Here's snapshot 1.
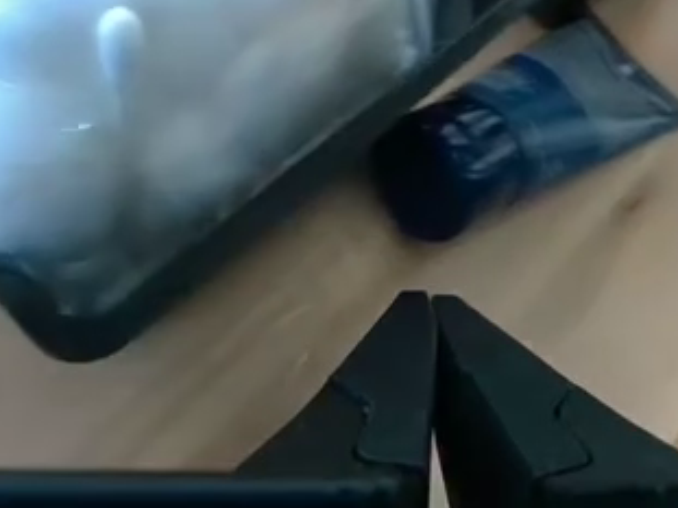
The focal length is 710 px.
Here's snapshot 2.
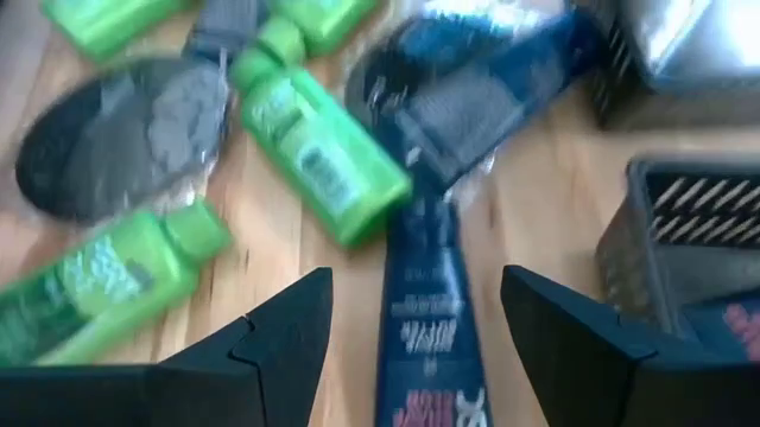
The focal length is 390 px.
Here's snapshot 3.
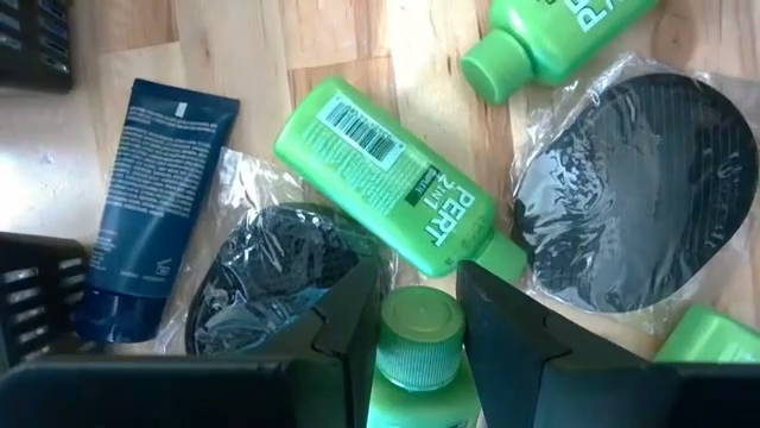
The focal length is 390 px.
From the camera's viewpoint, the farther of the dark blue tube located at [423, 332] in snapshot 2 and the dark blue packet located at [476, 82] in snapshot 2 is the dark blue packet.
